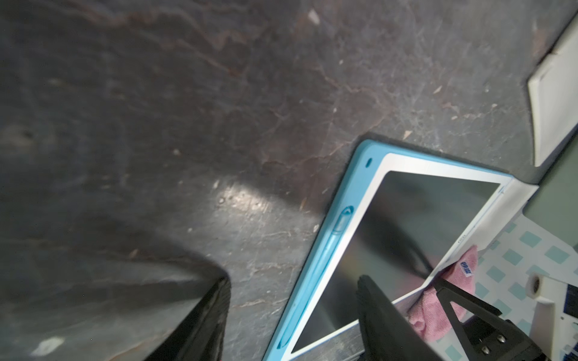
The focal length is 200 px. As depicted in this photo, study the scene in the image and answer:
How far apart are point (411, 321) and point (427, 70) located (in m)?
0.367

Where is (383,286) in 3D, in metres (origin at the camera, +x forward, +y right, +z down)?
(0.178, 0.083, 0.091)

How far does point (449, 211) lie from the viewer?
163 millimetres

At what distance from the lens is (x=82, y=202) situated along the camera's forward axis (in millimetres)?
52

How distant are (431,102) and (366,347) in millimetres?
103

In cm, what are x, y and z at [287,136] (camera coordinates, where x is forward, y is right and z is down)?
(6.8, -0.1, -1.3)

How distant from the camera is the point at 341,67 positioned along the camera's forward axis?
0.065 metres

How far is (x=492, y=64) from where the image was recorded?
0.314 ft

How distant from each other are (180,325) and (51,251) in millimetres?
41

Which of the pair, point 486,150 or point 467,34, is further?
point 486,150

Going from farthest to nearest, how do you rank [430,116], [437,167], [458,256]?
[458,256], [437,167], [430,116]

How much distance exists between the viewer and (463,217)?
0.616 feet

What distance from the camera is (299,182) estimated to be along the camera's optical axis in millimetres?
79

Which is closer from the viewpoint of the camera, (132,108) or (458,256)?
(132,108)

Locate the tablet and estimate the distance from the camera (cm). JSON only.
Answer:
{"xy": [406, 234], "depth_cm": 14.2}

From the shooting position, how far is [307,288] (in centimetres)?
11.5

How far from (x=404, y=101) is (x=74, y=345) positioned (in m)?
0.151

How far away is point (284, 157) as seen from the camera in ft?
0.232
